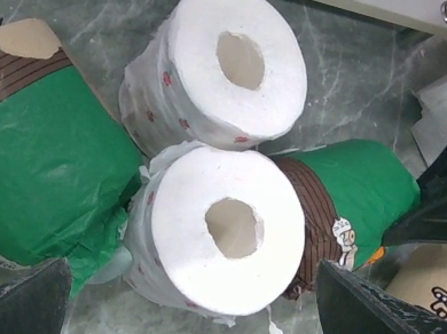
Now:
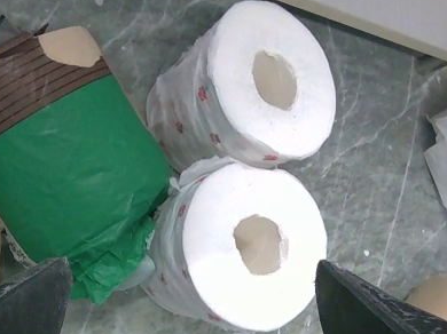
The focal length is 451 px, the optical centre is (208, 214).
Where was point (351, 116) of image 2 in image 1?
[333, 95]
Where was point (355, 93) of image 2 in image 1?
[336, 72]
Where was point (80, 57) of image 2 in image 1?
[37, 49]
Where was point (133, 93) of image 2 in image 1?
[104, 85]
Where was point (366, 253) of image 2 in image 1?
hidden
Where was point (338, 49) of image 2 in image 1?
[315, 29]
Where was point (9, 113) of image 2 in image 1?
out of view
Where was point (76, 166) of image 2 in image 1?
[38, 159]
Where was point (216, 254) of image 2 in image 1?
[188, 240]
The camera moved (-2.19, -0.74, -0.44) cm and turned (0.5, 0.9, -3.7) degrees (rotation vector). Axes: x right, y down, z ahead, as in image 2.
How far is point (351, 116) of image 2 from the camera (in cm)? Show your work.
Match in image 1: (333, 95)
Lens distortion: small
Corrected for the turn = (333, 95) rotated by (-0.5, -0.9, 3.7) degrees = (332, 108)
Parallax in x = 332 - 351 = -19 px
Pixels from centre = 332 - 208 = 124 px
Depth = (focal length × move right - pixels from centre × move ahead) / parallax = (451 × (-2.19) - 124 × (-0.44)) / (-19) = (-987.69 - (-54.56)) / (-19) = -933.13 / (-19) = 49.1 cm
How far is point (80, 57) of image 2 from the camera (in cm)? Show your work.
Match in image 1: (37, 49)
Lens distortion: small
Corrected for the turn = (37, 49) rotated by (-0.5, -0.9, 3.7) degrees = (40, 42)
Parallax in x = 40 - 80 = -40 px
Pixels from centre = 40 - 208 = -168 px
Depth = (focal length × move right - pixels from centre × move ahead) / parallax = (451 × (-2.19) - (-168) × (-0.44)) / (-40) = (-987.69 - 73.92) / (-40) = -1061.61 / (-40) = 26.5 cm
